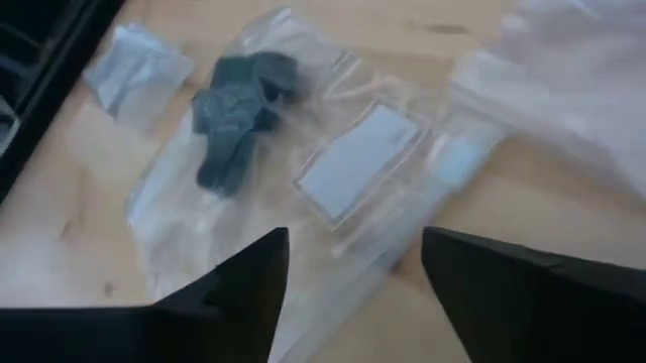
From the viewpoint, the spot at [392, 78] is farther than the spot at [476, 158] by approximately 0.029 meters.
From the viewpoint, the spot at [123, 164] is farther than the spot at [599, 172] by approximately 0.148 meters.
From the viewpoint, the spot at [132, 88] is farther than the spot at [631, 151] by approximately 0.169 meters.
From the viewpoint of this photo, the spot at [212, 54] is 0.227 meters away.
